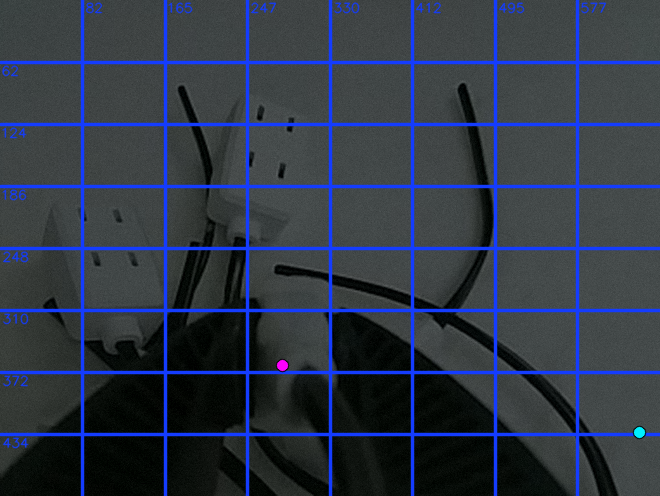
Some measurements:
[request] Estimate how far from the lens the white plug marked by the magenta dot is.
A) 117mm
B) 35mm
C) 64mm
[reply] A
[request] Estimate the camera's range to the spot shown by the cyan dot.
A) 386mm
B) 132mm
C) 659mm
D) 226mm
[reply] D
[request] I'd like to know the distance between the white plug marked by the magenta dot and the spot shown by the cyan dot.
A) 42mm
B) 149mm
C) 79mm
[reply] B
